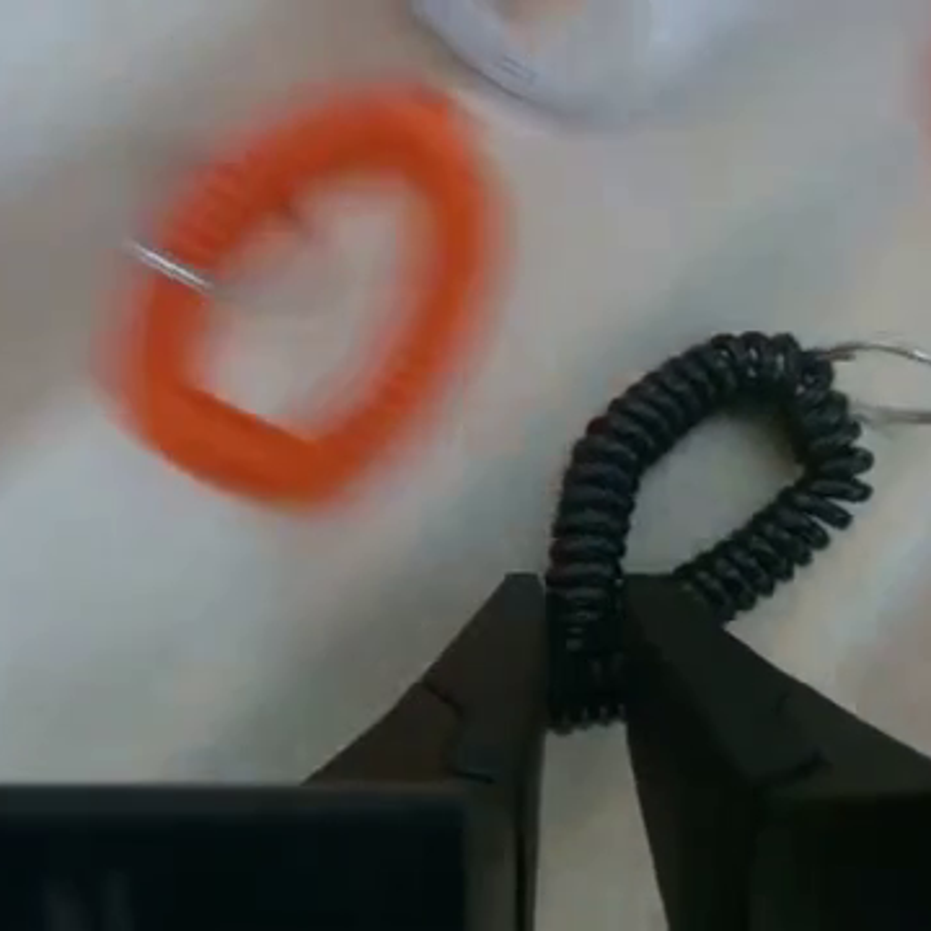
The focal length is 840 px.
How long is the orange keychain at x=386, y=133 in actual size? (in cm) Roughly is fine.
Around 5 cm long.
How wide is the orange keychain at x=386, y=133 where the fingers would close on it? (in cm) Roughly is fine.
Somewhere near 4 cm.
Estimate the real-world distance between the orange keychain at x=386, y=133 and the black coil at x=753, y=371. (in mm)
~53 mm
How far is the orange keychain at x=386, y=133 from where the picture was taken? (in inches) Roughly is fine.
Depth: 4 in.
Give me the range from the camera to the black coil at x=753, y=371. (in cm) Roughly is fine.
10 cm or so.
